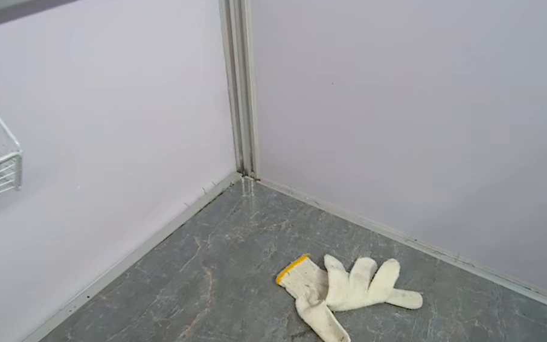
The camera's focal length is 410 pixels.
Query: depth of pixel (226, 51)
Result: Roughly 748 mm.
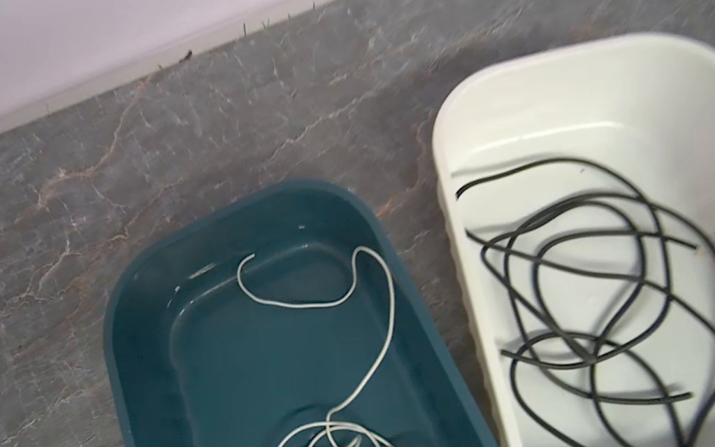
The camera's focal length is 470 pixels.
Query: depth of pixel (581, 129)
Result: Roughly 341 mm.
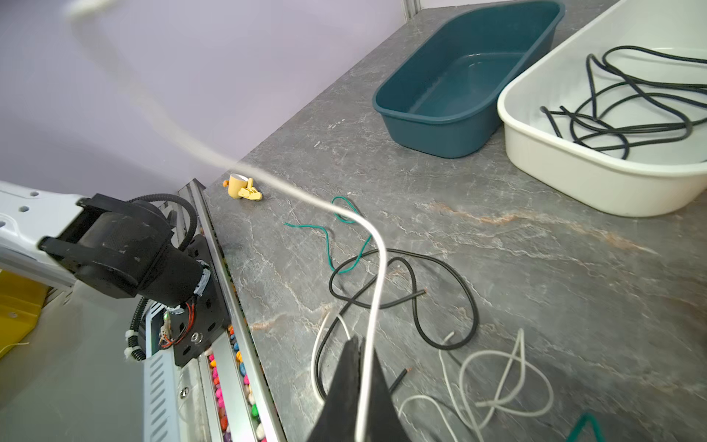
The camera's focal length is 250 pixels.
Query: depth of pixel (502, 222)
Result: Roughly 242 mm.
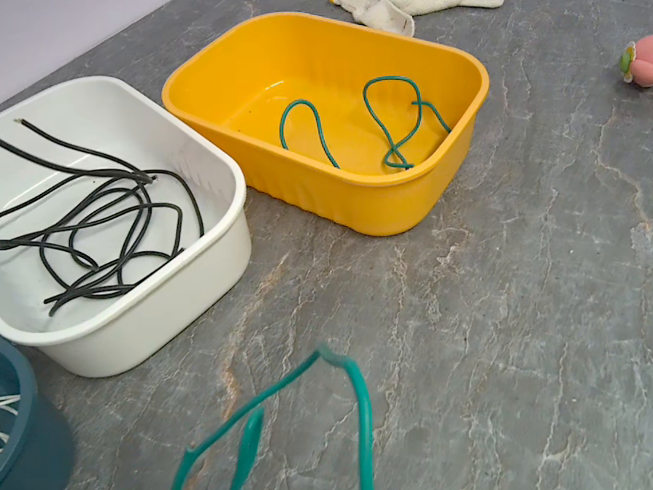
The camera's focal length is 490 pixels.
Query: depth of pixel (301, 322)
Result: Roughly 330 mm.
